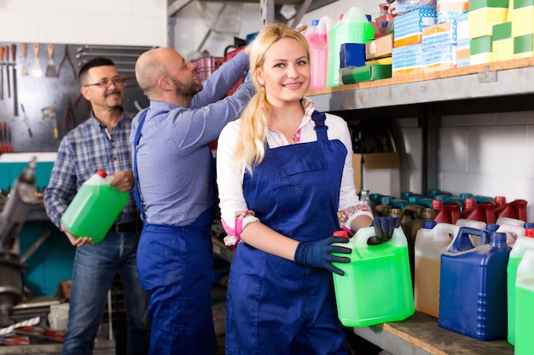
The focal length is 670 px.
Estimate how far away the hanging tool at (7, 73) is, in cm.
479.3
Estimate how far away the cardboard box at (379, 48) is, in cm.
228.5
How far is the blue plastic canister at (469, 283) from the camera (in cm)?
185.4
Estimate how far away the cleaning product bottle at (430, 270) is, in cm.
213.3
